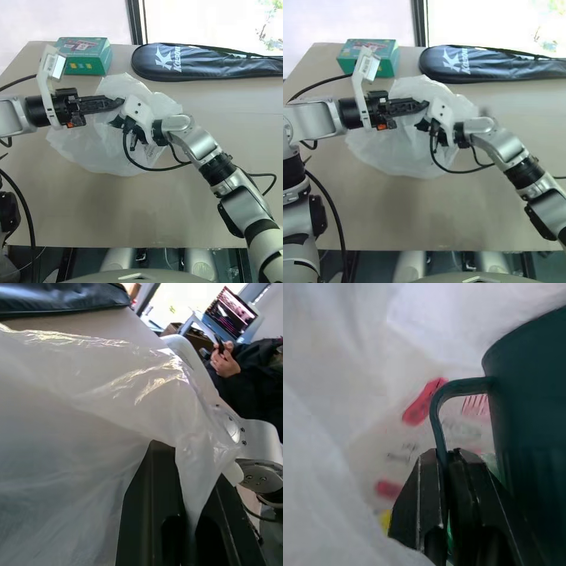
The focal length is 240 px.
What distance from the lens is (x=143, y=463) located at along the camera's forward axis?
0.073m

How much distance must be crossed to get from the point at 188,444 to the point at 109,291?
684 millimetres

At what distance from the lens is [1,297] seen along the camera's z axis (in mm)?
369

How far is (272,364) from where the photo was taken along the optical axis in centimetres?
100.2

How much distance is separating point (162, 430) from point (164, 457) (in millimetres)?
13

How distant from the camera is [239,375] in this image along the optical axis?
951 millimetres

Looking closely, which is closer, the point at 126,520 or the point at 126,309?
the point at 126,520

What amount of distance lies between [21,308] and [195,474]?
450 mm

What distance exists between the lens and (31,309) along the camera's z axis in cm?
41.7

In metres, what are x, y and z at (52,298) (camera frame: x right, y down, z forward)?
(-0.177, -0.250, 0.470)

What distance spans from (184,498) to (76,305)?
0.554m

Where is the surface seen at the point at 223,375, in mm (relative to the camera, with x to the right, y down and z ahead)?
(339, -200, 968)

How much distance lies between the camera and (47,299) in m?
0.458

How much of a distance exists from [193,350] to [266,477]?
2.315 ft

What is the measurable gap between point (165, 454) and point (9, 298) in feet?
1.418

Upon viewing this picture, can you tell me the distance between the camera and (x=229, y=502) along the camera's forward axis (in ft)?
0.202

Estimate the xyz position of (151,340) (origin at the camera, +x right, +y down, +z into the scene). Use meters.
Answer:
(0.031, -0.248, 0.699)

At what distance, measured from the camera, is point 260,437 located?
232 mm

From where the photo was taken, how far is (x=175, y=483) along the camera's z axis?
0.062 metres
